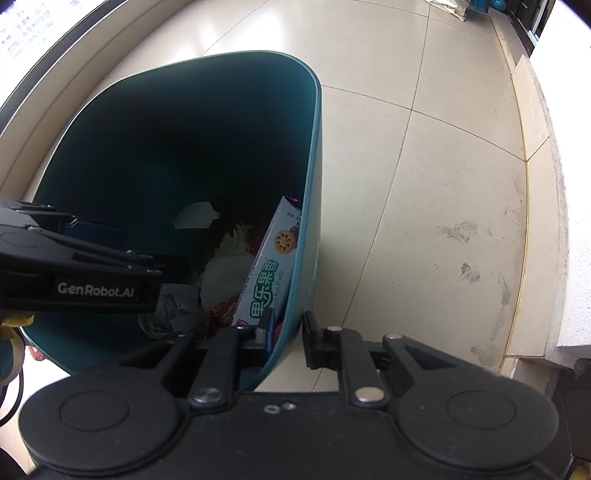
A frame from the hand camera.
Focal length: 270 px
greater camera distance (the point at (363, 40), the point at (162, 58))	point at (162, 58)
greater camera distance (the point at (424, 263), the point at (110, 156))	point at (424, 263)
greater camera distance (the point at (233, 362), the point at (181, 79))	point at (181, 79)
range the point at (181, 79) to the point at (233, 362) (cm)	20.8
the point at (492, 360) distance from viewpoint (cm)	32.3
